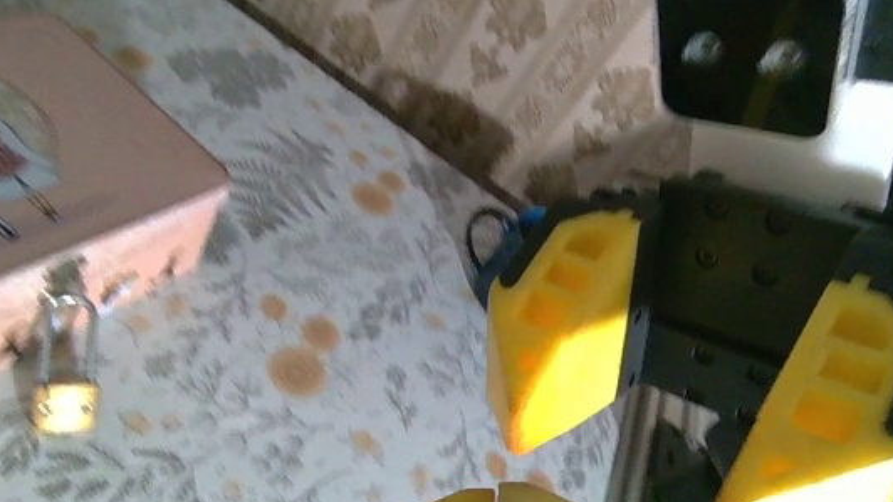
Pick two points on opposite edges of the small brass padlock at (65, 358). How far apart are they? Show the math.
Real size ≈ 7.5 cm
Opposite edges: (65, 294), (65, 434)
Size in pixels = 434 - 294 = 140 px
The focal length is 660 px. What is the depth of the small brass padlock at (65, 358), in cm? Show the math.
Depth = focal length * real size / size in pixels = 660 * 7.5 / 140 = 35.4 cm
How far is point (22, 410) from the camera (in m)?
0.35
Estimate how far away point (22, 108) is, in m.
0.37
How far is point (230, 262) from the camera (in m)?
0.48
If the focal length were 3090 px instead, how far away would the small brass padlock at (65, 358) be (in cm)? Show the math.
Depth = focal length * real size / size in pixels = 3090 * 7.5 / 140 = 165.5 cm
